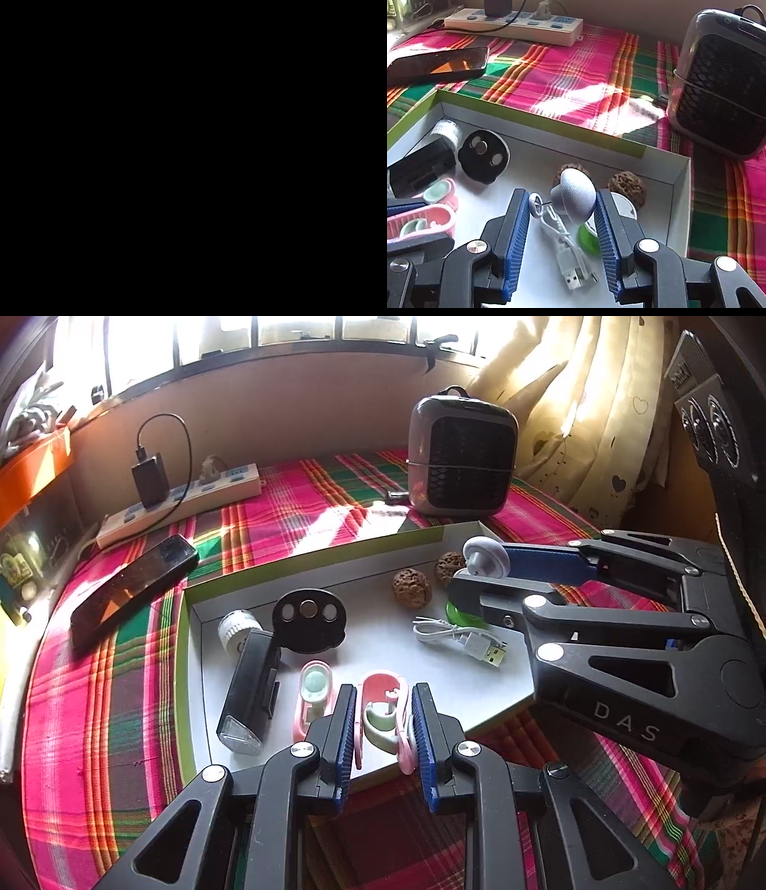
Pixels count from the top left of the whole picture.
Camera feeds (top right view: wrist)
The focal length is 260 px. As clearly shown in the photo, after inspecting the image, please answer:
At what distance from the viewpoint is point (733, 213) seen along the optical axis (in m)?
0.20

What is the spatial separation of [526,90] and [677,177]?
0.618 ft

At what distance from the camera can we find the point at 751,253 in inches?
6.79

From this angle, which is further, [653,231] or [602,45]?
[602,45]

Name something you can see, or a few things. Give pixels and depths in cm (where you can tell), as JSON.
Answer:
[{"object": "white USB cable", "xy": [565, 253]}, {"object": "clip", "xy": [416, 223], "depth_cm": 12.8}, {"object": "grey dome-shaped trinket", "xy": [574, 188], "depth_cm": 11.1}]

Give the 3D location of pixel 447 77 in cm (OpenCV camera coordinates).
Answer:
(-16.5, -9.6, 29.5)

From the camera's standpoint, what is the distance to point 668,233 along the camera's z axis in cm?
18.2

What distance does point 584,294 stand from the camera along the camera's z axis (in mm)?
151

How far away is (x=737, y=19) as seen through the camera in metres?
0.17

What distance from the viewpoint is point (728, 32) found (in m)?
0.17

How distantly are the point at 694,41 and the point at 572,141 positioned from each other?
139 millimetres

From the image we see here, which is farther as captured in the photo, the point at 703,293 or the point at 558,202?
the point at 558,202

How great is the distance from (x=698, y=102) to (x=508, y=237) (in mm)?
208

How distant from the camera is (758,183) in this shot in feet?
0.74

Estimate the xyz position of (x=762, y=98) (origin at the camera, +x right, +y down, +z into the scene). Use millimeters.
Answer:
(165, -44, 183)

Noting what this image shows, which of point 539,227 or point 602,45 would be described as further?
point 602,45

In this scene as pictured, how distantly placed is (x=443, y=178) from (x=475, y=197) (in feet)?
0.12

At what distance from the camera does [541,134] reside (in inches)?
8.69
